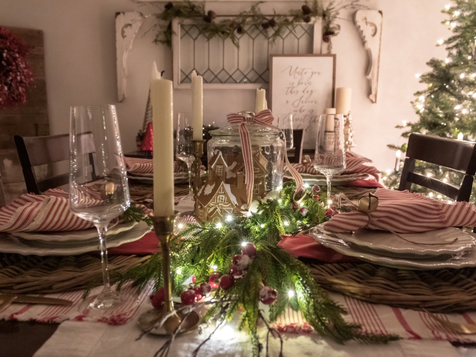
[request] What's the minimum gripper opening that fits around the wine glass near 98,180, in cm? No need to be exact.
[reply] 7 centimeters.
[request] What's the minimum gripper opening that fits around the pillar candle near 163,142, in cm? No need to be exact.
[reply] 2 centimeters.
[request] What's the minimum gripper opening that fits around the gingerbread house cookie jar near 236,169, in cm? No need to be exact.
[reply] 15 centimeters.
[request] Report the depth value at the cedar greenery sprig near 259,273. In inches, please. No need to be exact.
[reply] 25 inches.
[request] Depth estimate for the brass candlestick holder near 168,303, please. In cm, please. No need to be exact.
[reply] 59 centimeters.
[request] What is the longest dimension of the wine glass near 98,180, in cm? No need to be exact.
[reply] 27 centimeters.
